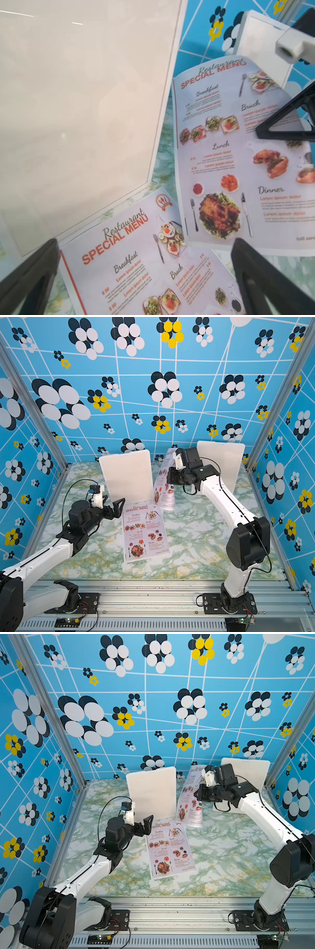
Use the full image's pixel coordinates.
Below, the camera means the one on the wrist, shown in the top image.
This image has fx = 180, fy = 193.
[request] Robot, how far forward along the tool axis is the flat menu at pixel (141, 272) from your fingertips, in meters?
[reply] Approximately 0.086 m.
